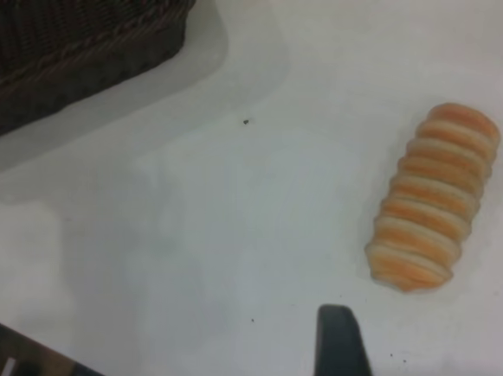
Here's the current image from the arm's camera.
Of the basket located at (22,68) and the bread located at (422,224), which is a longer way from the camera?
The basket.

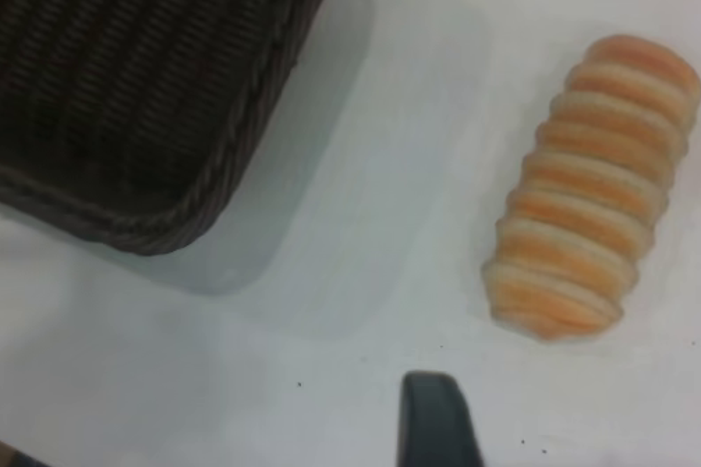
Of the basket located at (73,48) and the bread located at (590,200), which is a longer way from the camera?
The basket.

